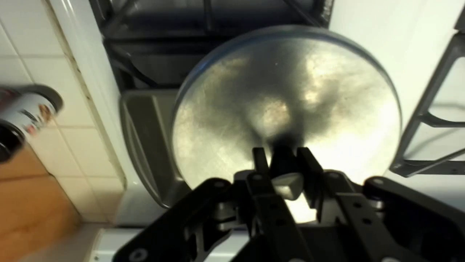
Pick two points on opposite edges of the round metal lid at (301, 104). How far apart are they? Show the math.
True size ~ 12.8 cm
Edge pixels: (174, 108), (398, 102)
Apparent size = sqrt((398 - 174)**2 + (108 - 102)**2) = 224 px
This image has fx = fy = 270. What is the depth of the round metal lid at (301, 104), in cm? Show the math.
Distance = focal length * true size / apparent size = 270 * 12.8 / 224 = 15.4 cm
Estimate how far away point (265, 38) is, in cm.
13.5
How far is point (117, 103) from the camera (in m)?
0.382
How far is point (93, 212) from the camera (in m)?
0.554
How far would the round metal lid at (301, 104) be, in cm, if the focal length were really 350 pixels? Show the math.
Distance = focal length * true size / apparent size = 350 * 12.8 / 224 = 20.0 cm
